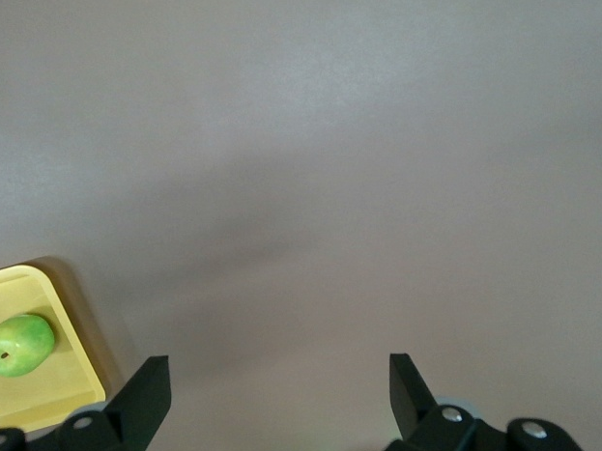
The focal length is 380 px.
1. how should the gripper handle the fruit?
grip it gently around its sides so it doesn't bruise or roll away.
2. Depth comparison between the spot at pixel x=301, y=436 and the spot at pixel x=442, y=176: which is farther?
the spot at pixel x=301, y=436
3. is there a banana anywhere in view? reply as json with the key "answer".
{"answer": "no"}
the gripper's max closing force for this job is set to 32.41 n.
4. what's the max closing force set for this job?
the max closing force is set to 32.41 n.
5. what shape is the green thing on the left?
roughly round
